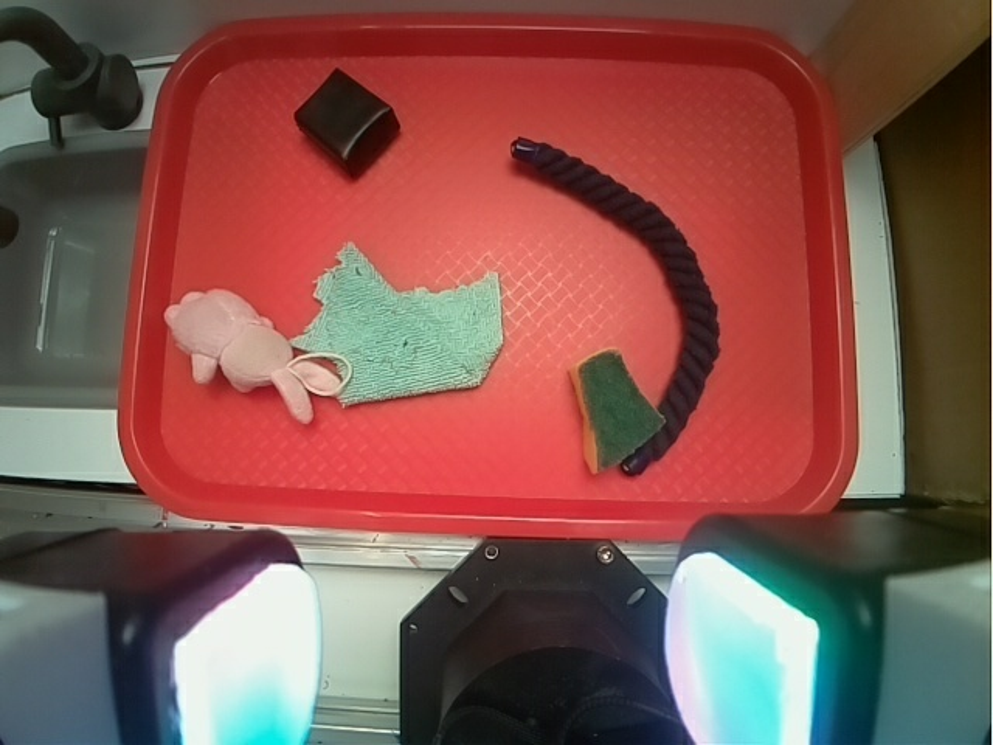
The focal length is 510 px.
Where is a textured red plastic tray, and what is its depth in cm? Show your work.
Position in the image: (467, 467)
Edge pixels: (135, 263), (850, 287)
Span in the image = √((850 - 135)² + (287 - 263)²) = 715 px
True span ≈ 41.1 cm
Depth = focal length · true span / span in the image = 510 · 41.1 / 715 = 29.3 cm
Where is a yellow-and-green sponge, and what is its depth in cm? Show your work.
Position in the image: (613, 407)
Edge pixels: (575, 368), (633, 452)
Span in the image = √((633 - 575)² + (452 - 368)²) = 102 px
True span ≈ 5.4 cm
Depth = focal length · true span / span in the image = 510 · 5.4 / 102 = 27.0 cm
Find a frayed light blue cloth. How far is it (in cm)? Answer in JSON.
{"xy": [411, 329], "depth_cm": 28.6}
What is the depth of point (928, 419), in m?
0.266
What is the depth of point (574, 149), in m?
0.298
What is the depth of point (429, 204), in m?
0.299
